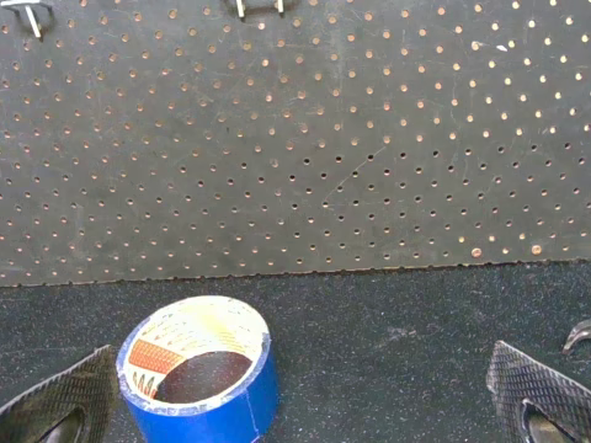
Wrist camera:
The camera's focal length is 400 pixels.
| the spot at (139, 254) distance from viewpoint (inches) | 15.1 |
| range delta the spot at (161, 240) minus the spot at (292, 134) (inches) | 2.0 |
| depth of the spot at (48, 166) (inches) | 13.9 |
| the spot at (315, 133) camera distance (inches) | 12.7 |
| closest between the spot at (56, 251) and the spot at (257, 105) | spot at (257, 105) |
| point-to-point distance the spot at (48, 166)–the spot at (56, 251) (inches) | 3.4 |
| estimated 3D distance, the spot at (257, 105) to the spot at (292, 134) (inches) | 1.4 |
